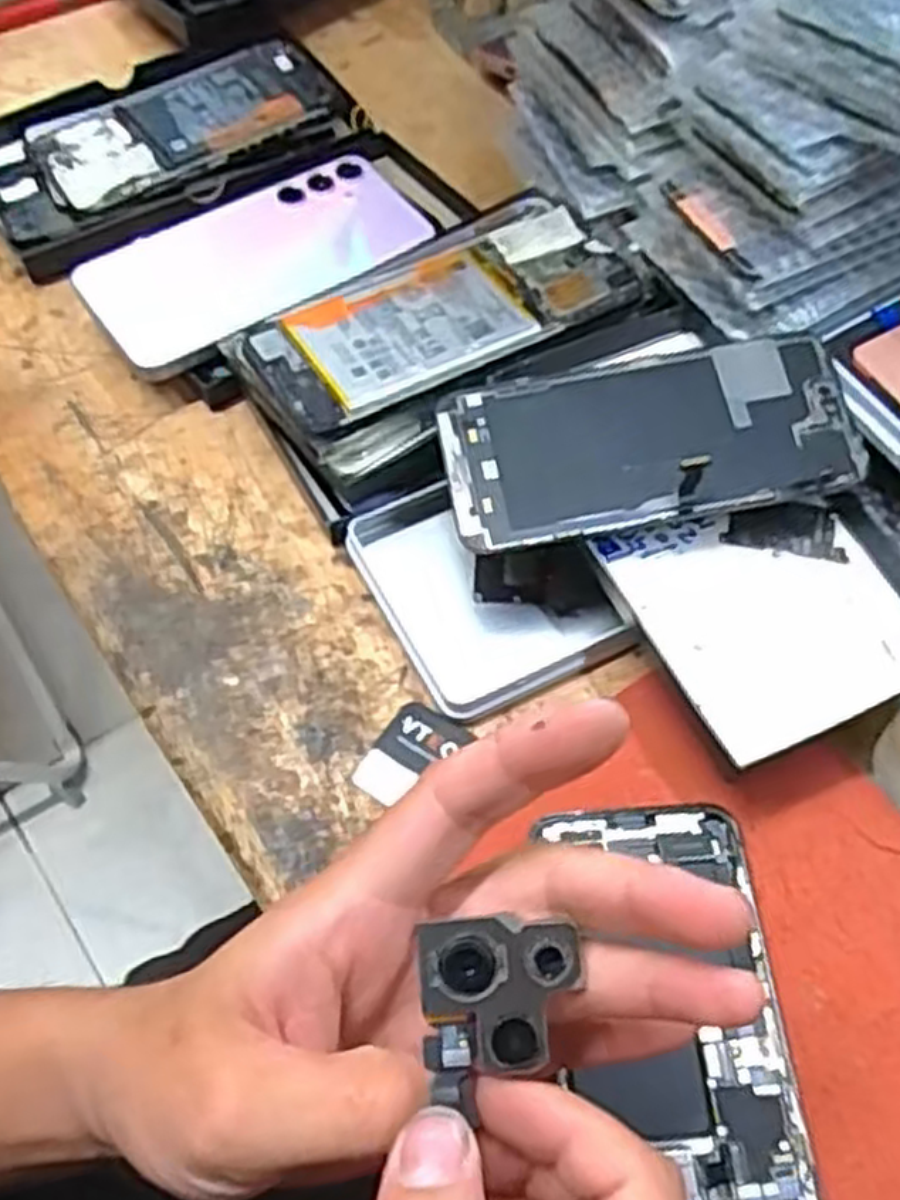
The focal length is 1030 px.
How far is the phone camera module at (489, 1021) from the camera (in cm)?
24.4
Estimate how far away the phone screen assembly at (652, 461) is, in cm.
40.3
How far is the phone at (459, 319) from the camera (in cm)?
44.6
